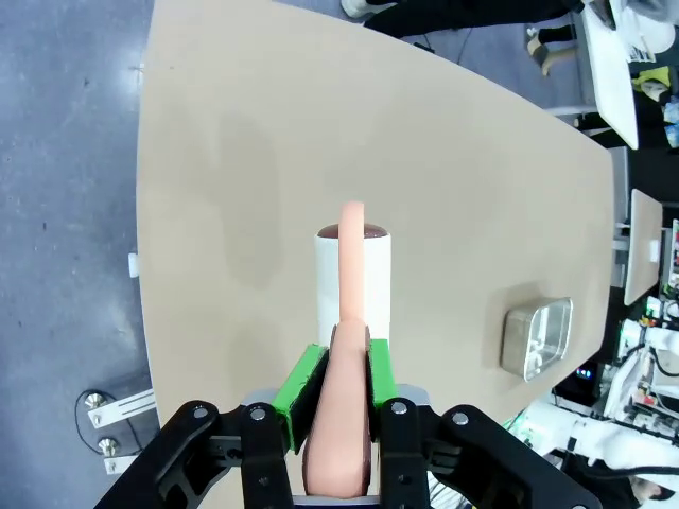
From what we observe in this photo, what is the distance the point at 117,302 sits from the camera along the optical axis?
0.968 m

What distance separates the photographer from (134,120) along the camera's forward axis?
93.6cm

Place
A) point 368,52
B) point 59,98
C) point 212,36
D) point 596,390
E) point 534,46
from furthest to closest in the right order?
point 534,46 > point 596,390 > point 59,98 > point 368,52 > point 212,36

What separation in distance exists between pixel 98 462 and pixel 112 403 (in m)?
0.238

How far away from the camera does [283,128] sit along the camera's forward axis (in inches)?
13.38

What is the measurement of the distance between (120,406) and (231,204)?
97.2cm

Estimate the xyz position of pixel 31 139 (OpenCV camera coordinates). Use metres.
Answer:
(-0.824, -0.324, 0.764)

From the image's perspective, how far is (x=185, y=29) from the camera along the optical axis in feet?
0.896

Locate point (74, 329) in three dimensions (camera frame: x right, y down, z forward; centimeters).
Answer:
(-74.0, 19.4, 89.6)

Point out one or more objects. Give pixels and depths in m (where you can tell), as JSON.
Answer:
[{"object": "pan", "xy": [537, 337]}, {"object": "white roll", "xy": [377, 284], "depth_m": 0.198}]

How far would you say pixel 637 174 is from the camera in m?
3.281

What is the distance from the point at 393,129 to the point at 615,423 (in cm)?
104.0

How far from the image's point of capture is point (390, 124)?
411 millimetres

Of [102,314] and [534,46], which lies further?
[534,46]

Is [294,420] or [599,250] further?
[599,250]

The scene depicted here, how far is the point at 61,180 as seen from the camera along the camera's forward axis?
0.836 meters

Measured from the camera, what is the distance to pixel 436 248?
0.472 m

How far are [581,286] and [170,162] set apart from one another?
0.892 metres
